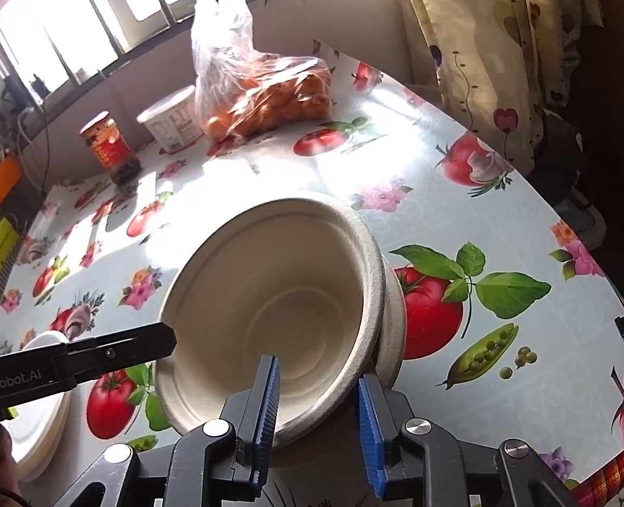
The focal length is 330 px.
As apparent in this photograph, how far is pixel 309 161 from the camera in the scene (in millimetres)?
355

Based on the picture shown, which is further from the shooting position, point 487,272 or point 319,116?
point 319,116

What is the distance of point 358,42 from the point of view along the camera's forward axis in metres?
0.62

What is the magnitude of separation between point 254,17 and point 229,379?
698 millimetres

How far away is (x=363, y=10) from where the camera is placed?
0.57 meters

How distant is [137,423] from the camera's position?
7.70 inches

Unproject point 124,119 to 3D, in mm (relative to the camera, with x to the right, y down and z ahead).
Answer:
(-447, -333, 648)

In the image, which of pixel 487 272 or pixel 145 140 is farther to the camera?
pixel 145 140

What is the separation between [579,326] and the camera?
14.7cm

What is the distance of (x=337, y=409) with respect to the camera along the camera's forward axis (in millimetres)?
108

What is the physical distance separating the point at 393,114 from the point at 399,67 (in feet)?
1.35

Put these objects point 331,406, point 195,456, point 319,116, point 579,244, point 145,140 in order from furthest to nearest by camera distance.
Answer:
1. point 145,140
2. point 319,116
3. point 579,244
4. point 331,406
5. point 195,456

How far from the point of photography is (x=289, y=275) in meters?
0.19

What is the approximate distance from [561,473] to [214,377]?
200mm

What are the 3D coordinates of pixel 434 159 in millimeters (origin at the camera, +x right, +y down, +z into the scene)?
(118, -92, 292)

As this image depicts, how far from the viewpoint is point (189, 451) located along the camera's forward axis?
0.06m

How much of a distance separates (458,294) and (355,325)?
82 mm

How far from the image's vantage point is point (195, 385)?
0.525 ft

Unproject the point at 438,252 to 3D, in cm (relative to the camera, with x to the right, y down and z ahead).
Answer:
(9.0, -0.2, 22.0)

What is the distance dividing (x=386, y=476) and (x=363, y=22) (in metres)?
0.78

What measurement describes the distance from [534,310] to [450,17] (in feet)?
1.49

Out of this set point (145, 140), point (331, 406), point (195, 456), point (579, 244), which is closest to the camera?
point (195, 456)
